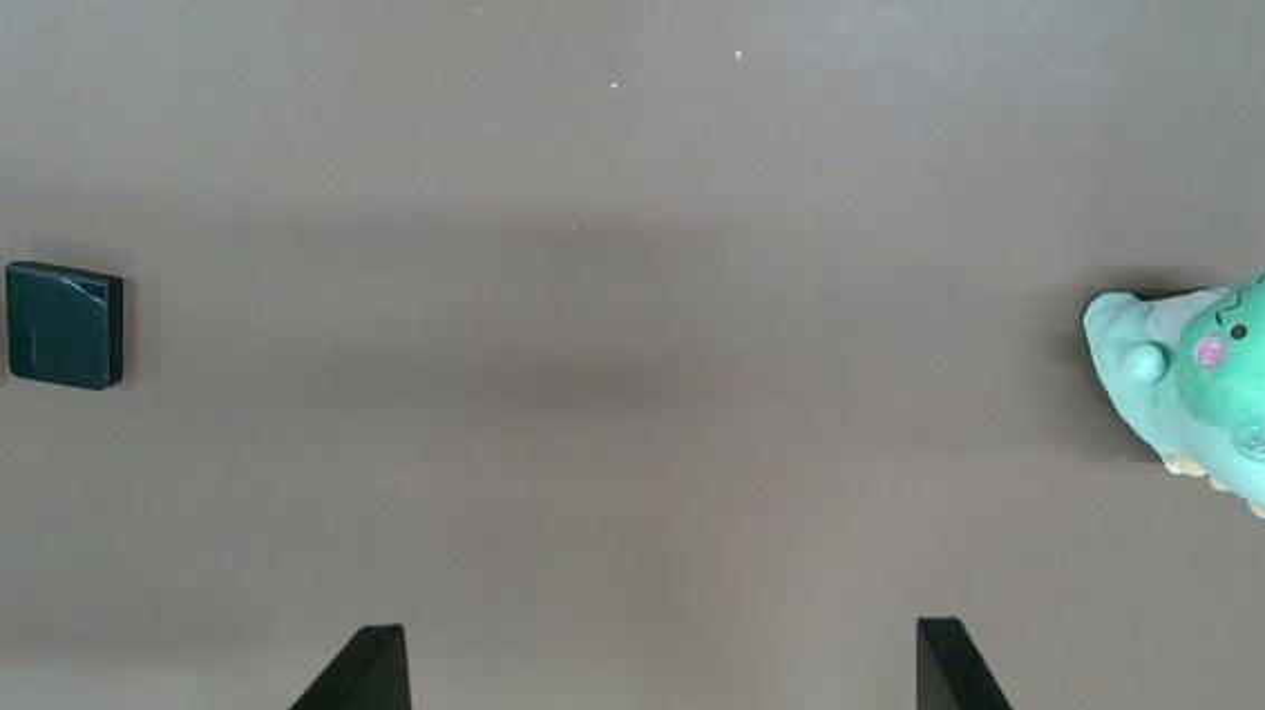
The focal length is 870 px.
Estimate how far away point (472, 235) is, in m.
0.59
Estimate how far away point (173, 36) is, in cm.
56.5
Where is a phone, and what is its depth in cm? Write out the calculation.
Pixel: (65, 327)
Edge pixels: (64, 266), (64, 385)
Size in pixels = 385 - 266 = 119 px
Physical size: about 8.6 cm
Distance from the camera = focal length * physical size / size in pixels = 870 * 8.6 / 119 = 62.9 cm
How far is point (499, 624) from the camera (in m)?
0.67
